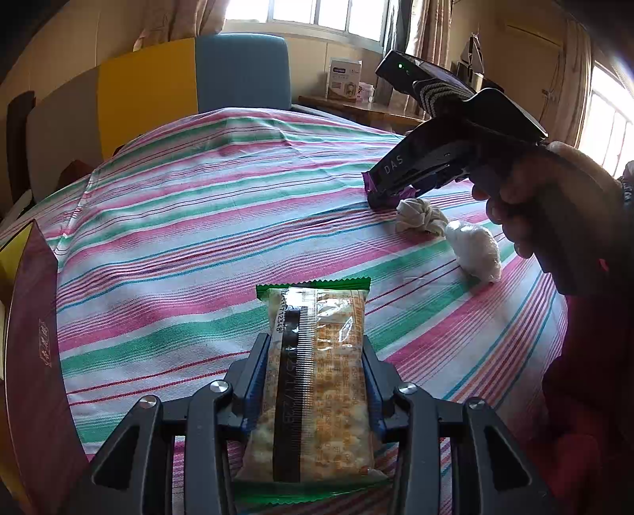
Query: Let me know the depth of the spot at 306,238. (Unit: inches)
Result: 7.5 in from the camera.
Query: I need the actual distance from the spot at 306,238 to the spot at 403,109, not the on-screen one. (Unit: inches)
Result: Approximately 59.8 in.
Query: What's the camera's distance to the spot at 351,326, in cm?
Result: It's roughly 10.6 cm from the lens.
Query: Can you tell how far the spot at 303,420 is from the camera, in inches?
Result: Approximately 3.0 in.
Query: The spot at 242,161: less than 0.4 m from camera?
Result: Yep
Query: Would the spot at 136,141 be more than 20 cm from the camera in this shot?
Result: Yep
